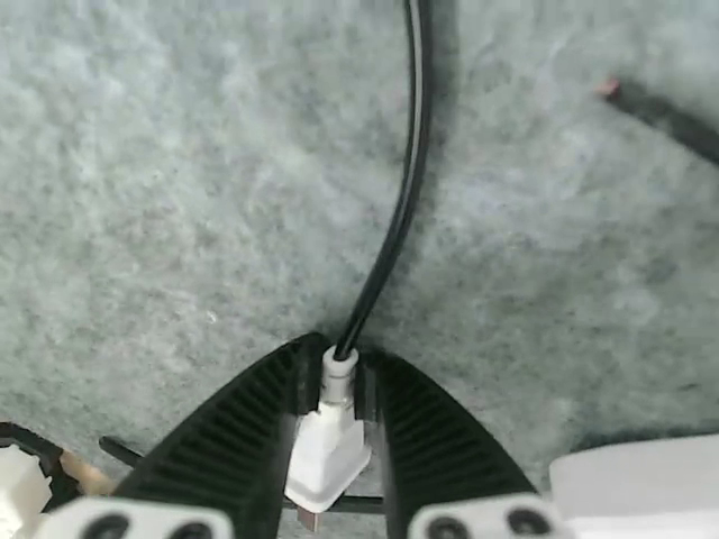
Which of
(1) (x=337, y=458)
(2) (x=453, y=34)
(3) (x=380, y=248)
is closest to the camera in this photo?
(2) (x=453, y=34)

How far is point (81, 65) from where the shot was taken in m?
0.088

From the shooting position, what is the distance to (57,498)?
7.49 inches

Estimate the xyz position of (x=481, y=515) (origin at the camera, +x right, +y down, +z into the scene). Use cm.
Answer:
(1.6, 3.6, 7.4)

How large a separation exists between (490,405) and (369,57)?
81 millimetres

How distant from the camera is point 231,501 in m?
0.078

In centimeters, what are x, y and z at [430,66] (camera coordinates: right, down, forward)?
(0.9, -3.0, 7.6)

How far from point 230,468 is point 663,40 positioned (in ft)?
0.299

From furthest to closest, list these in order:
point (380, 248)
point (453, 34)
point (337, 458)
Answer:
point (337, 458), point (380, 248), point (453, 34)

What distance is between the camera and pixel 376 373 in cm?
10.8

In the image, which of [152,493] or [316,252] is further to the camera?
[316,252]

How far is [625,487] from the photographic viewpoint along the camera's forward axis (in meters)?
0.106

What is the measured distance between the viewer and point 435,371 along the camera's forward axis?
0.115 meters

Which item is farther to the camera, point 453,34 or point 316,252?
point 316,252

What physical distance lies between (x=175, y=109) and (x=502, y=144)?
5.7 cm

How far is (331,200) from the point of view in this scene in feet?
0.310

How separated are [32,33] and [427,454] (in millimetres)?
100

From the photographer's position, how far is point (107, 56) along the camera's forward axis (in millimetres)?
86

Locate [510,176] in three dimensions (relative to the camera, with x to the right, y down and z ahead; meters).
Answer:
(0.023, -0.016, 0.085)

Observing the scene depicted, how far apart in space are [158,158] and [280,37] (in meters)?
0.035

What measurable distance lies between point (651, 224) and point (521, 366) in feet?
0.131

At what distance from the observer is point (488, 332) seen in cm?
10.5

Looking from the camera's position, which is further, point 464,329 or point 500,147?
point 464,329
